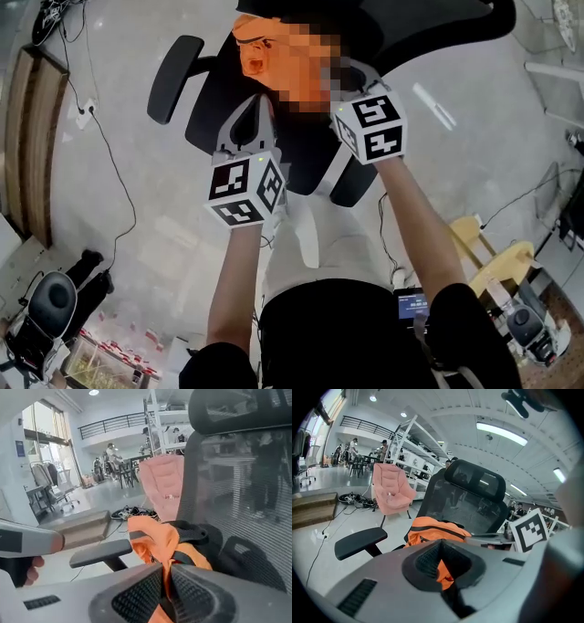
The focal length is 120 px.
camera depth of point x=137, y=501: 7.2 feet.
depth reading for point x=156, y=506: 3.6 feet.
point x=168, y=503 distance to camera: 3.7 feet.
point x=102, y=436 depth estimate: 21.0 feet.
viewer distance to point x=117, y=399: 18.1 feet.
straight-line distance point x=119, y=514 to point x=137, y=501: 1.4 feet.
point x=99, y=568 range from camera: 4.0 feet.
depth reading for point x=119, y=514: 6.7 feet.
